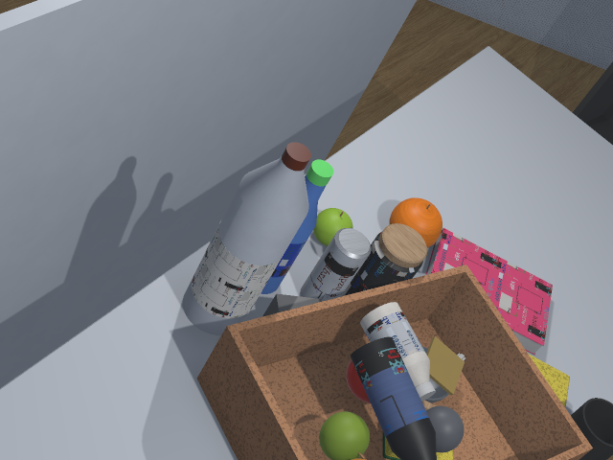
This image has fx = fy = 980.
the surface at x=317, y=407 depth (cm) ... 128
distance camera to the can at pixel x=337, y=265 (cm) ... 131
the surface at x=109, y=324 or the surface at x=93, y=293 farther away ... surface at x=93, y=293
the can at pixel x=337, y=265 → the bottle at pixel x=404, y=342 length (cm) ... 15
